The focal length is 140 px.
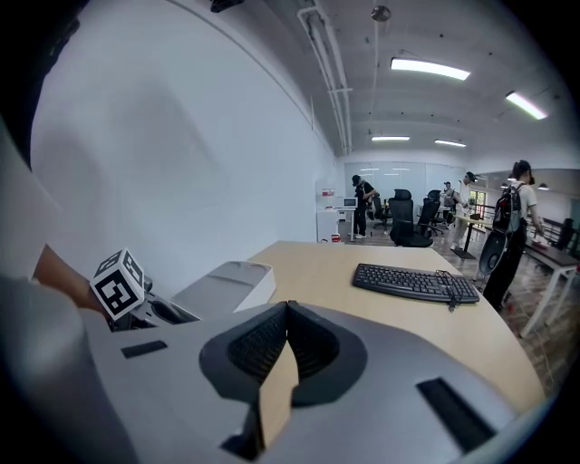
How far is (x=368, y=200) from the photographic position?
2783 millimetres

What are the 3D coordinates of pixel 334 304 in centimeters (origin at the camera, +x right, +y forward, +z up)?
(12.7, 35.2, -19.8)

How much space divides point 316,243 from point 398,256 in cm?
47.4

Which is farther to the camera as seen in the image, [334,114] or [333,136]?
[333,136]

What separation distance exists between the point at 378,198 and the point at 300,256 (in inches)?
172.62

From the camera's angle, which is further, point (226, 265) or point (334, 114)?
point (334, 114)

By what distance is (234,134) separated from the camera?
55.9 cm

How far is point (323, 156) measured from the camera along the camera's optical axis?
96.48 inches

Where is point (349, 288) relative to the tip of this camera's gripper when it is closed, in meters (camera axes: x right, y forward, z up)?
(0.201, 0.304, -0.122)

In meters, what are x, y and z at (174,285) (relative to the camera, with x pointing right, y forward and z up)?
(-0.387, 0.365, -0.168)

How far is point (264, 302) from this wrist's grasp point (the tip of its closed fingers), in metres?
0.298

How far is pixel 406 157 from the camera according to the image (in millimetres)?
3499

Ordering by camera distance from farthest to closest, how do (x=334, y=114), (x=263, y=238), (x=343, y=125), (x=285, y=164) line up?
(x=343, y=125) → (x=334, y=114) → (x=285, y=164) → (x=263, y=238)

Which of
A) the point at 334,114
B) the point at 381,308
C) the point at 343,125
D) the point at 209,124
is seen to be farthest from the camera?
the point at 343,125

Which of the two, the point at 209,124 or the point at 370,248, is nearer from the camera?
the point at 209,124

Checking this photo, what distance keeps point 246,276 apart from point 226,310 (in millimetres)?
129

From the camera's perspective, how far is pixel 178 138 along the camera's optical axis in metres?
0.335

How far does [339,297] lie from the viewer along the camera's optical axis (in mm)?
377

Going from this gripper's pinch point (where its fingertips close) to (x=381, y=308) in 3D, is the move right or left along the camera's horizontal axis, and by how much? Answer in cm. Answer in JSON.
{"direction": "right", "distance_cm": 25.4}

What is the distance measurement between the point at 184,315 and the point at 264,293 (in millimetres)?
214

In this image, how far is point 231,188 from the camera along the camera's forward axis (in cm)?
58.9

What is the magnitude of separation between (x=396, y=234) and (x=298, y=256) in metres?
1.795

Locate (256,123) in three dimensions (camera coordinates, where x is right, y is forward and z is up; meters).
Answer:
(-0.206, 0.687, 0.677)

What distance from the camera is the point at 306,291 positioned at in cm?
42.5

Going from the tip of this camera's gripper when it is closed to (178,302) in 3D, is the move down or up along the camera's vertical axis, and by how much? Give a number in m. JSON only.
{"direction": "down", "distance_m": 0.112}

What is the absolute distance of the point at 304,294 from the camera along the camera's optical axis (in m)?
0.414

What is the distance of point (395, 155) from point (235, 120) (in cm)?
549.1
